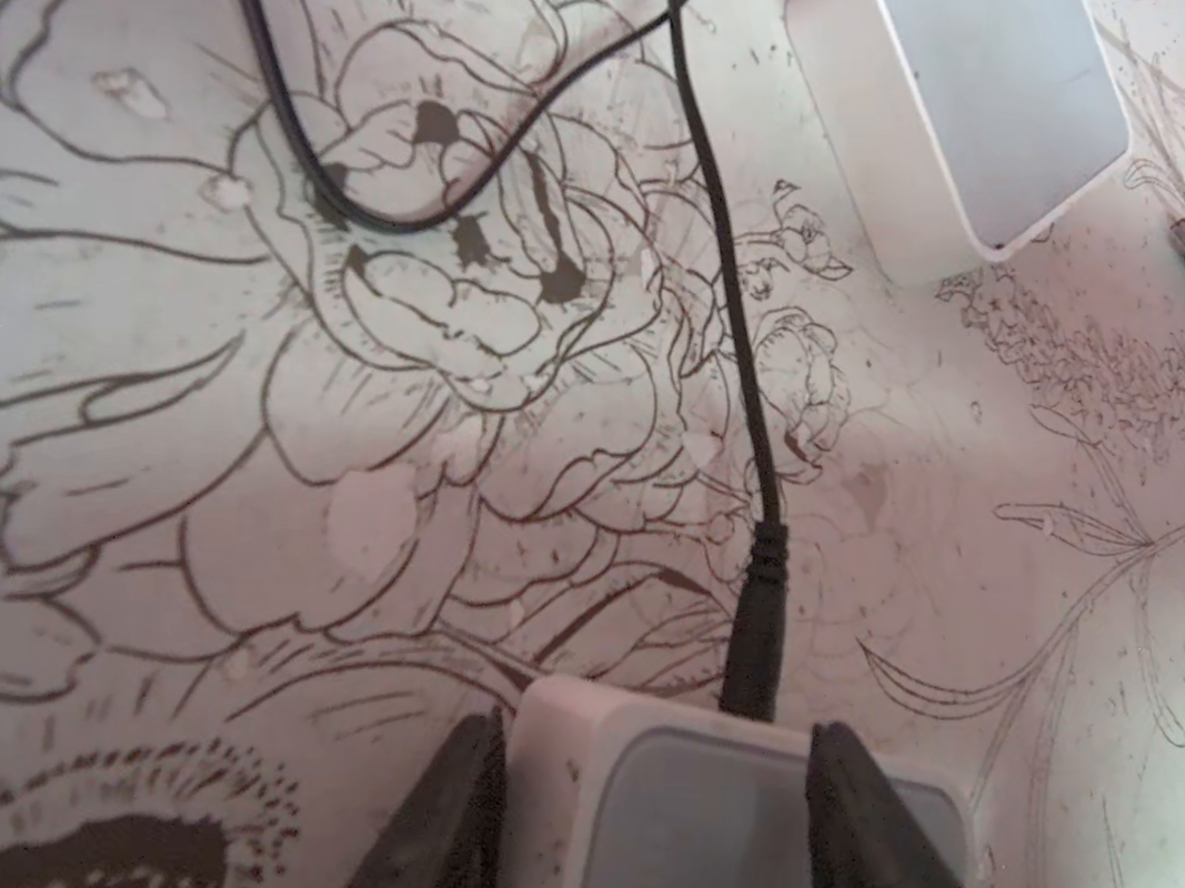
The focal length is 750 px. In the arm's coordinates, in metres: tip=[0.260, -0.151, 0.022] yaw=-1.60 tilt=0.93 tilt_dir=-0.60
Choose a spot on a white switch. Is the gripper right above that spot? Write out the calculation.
White switch: at (694, 853)
Going straight down, the gripper lands at: (649, 772)
Gap right in the picture ≈ -0.002 m
Gap up in the picture ≈ -0.005 m
Picture right, in the arm's axes = (cos(yaw), sin(yaw)) = (cos(-1.60), sin(-1.60)) = (-0.029, -1.000)
Picture up, in the arm's axes = (-sin(yaw), cos(yaw)) = (1.000, -0.029)
Move = gap right * picture right + gap up * picture up = -0.002 * (-0.029, -1.000) + (-0.005) * (1.000, -0.029) = (-0.005, 0.002) m
Goal = tip + move = (0.260, -0.151) + (-0.005, 0.002) = (0.255, -0.149) m
Length of the move = sqrt((-0.005)^2 + 0.002^2) = 0.005 m
Lined up (within 0.02 m)? 0.005 < 0.02, so yes
